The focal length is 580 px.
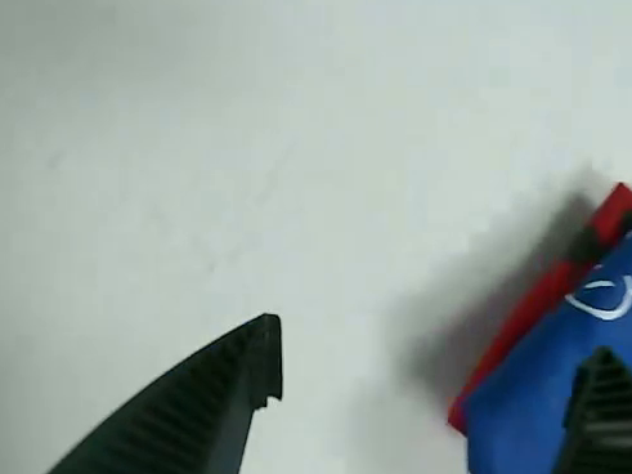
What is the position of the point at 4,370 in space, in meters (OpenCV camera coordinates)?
(-0.143, 0.061, 0.264)

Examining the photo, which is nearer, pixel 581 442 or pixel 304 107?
pixel 581 442

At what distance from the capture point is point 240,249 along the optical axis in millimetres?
273

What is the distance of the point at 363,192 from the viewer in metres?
0.278

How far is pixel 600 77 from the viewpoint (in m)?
0.287

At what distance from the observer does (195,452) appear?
0.295 feet

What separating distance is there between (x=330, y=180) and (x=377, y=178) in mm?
23

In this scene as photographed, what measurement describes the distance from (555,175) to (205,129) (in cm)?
16.9

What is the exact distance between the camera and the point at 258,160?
27.1 centimetres

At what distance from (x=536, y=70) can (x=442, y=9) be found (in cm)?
5.3

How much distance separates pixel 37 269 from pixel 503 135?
0.742 feet

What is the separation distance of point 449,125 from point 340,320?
0.106m

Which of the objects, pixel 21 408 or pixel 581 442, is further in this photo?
pixel 21 408

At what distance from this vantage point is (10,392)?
26.5 cm

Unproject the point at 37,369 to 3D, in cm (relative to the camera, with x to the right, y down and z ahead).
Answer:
(-12.8, 6.1, 26.6)

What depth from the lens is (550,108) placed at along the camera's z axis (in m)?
0.286

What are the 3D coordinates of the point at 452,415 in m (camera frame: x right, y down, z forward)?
(0.059, 0.078, 0.256)

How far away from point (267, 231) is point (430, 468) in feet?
0.469

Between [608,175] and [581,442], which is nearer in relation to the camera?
[581,442]

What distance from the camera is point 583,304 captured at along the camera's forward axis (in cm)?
24.3

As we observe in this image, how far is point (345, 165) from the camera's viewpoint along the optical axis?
27.6 centimetres
